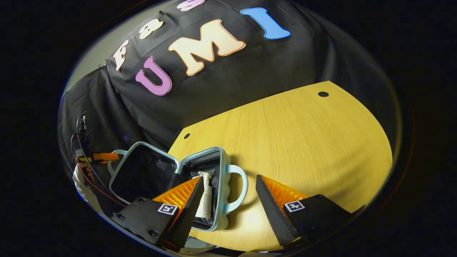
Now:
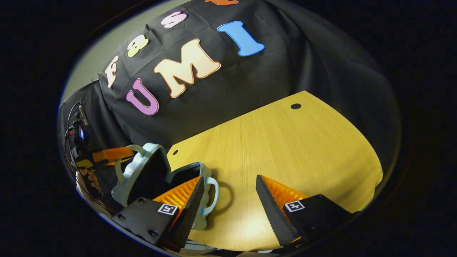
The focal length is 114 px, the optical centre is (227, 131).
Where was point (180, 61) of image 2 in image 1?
[199, 39]
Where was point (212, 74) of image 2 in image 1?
[235, 52]
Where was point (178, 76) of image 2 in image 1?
[196, 54]
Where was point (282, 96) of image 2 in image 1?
[308, 83]
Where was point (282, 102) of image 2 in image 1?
[308, 88]
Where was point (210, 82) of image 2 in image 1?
[232, 61]
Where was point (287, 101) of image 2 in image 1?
[313, 88]
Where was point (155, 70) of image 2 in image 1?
[170, 48]
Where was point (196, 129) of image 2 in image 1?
[212, 111]
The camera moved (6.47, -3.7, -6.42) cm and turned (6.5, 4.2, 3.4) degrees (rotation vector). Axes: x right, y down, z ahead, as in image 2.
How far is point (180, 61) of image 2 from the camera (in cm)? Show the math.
Same point in image 1: (199, 39)
Lens distortion: too large to triangulate
Estimated depth ≈ 48.6 cm
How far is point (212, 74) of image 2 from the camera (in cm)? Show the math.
Same point in image 1: (235, 52)
Lens distortion: too large to triangulate
Estimated depth ≈ 53.9 cm
